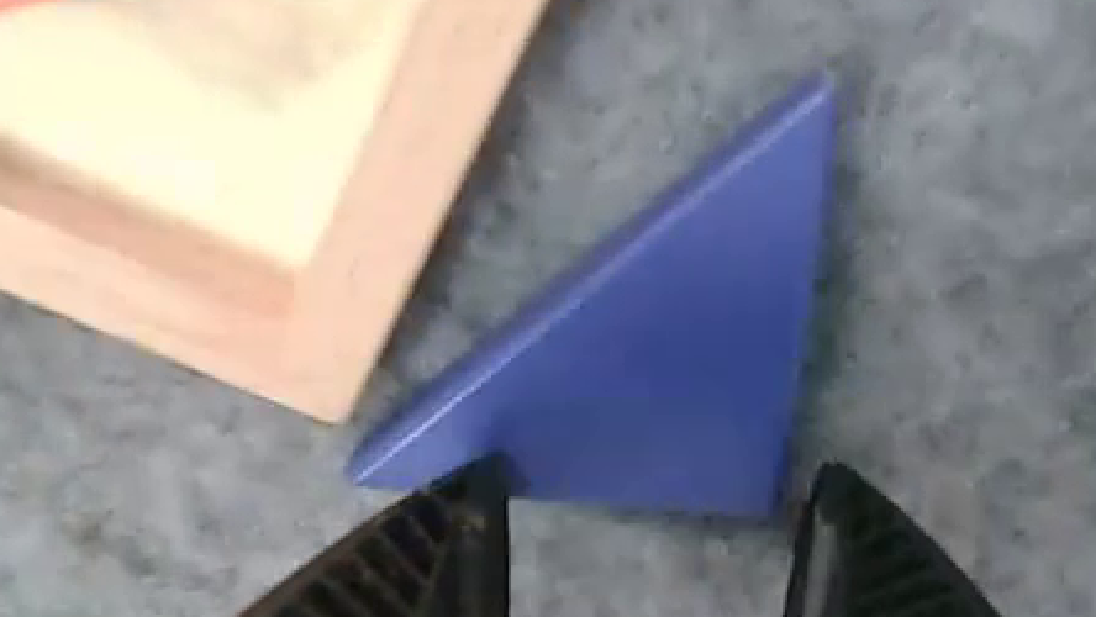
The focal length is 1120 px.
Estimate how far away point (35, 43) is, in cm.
10.6
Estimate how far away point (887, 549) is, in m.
0.11
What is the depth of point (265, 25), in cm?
10.4
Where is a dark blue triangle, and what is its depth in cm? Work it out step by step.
Position in the image: (657, 368)
Endpoints: (578, 266), (775, 506)
Size in the image = sqrt((775 - 578)**2 + (506 - 266)**2) = 310 px
True size ~ 3.3 cm
Depth = focal length * true size / size in the image = 1120 * 3.3 / 310 = 11.9 cm
